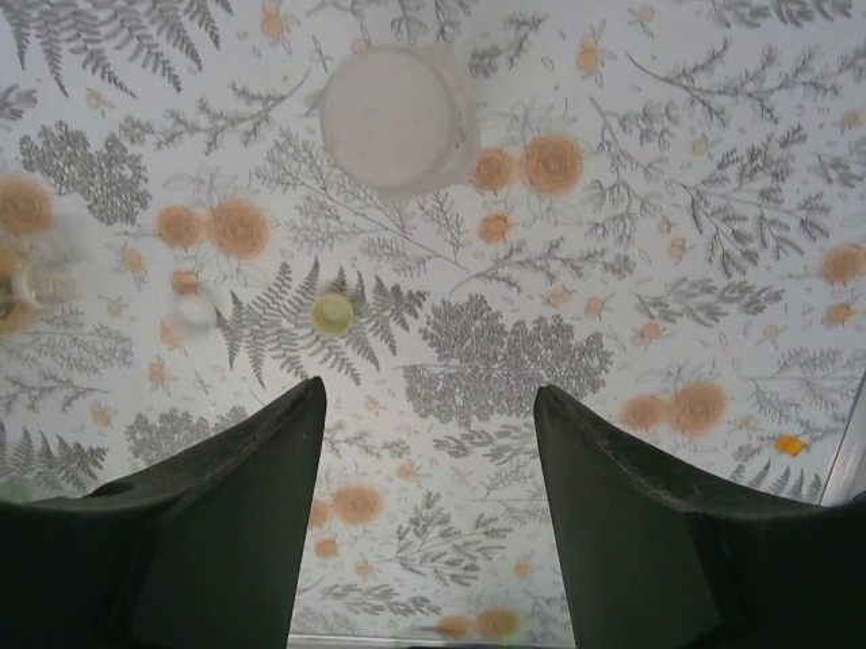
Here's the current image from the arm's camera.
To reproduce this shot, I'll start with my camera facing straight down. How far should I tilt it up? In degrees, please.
20

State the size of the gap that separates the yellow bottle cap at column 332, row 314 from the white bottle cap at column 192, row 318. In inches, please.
3

